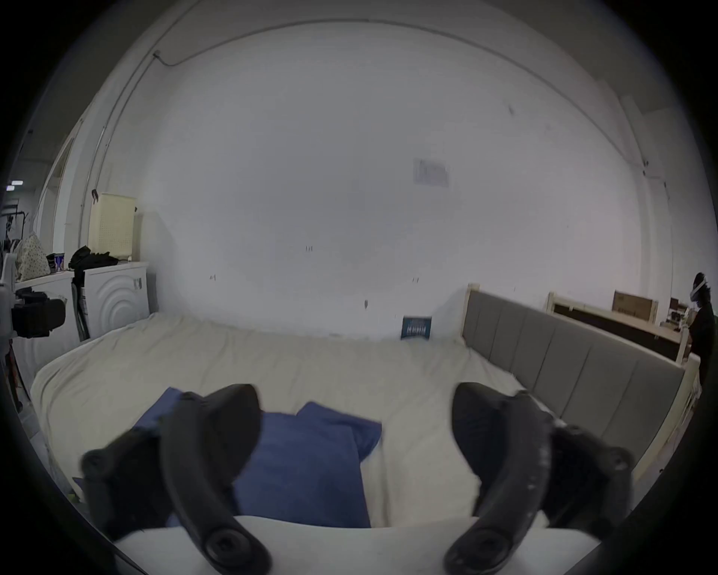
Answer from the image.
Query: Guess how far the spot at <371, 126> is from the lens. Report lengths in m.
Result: 1.029
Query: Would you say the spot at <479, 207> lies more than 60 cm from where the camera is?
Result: Yes
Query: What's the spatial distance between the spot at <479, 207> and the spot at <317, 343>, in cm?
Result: 123.2
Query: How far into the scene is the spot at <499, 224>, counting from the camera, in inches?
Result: 44.8
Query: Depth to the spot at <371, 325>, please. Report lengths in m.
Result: 1.197
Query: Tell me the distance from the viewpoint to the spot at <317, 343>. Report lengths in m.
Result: 1.002
